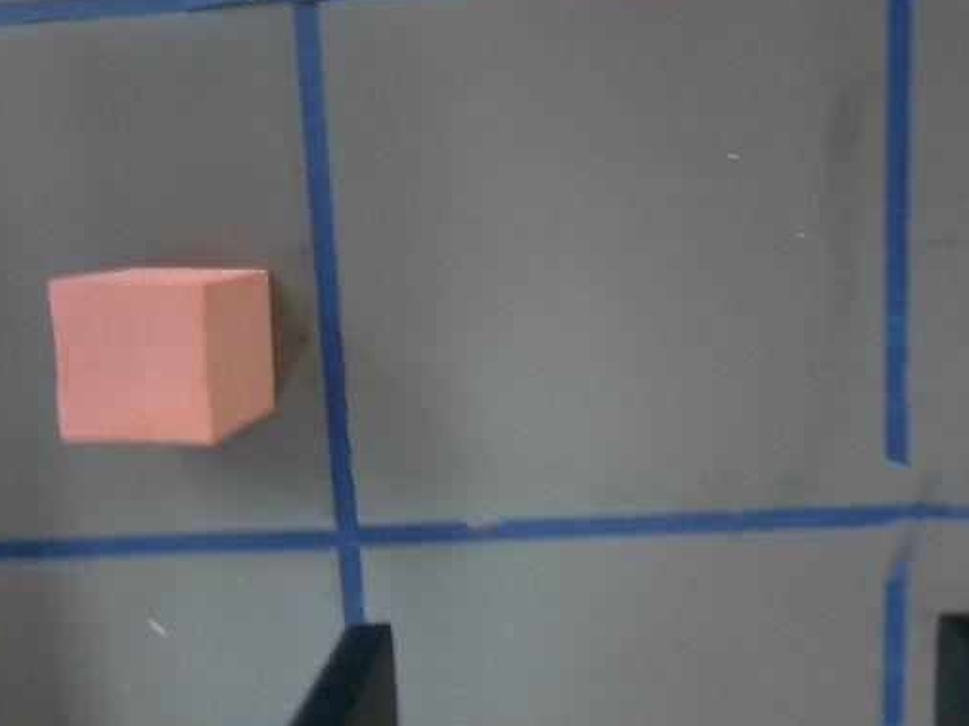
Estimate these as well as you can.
Right now, the orange block @ (165, 363) is 24 centimetres from the gripper tips.
